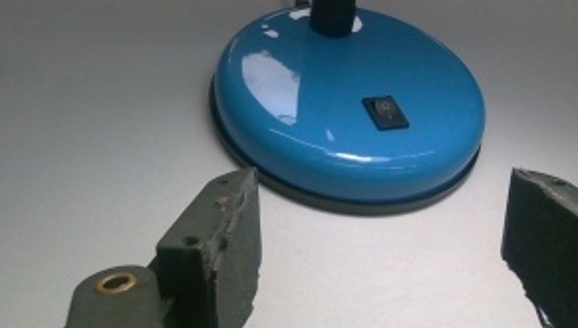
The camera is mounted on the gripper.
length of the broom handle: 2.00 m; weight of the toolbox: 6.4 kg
Q: Has the small black rocker switch at (x=386, y=112) got more than 37 cm of space between it and the camera?
A: no
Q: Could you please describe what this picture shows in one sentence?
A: A glossy blue round base with a black switch and a dark post stands on a pale surface, with two dark gripper jaws in the foreground.
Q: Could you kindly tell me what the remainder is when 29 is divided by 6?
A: The remainder is 5.
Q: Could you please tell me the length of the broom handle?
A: 2.00 m
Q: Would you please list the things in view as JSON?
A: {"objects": ["round blue base", "black rocker switch", "dark post", "left gripper jaw", "right gripper jaw", "pale surface"]}
